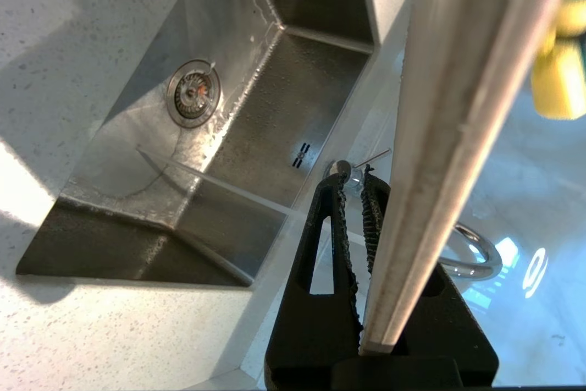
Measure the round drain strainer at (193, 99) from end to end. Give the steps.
True span ≈ 10.7 cm
Edges: (193, 60), (193, 127)
Apparent span = 127 - 60 = 67 px
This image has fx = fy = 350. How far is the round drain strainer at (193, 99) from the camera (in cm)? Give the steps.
Distance from the camera = focal length · true span / apparent span = 350 · 10.7 / 67 = 55.9 cm
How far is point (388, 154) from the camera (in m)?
0.699
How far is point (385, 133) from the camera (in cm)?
71.8
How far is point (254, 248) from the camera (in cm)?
60.2
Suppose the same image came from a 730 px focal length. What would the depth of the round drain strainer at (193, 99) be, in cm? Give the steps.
Distance from the camera = focal length · true span / apparent span = 730 · 10.7 / 67 = 116.6 cm
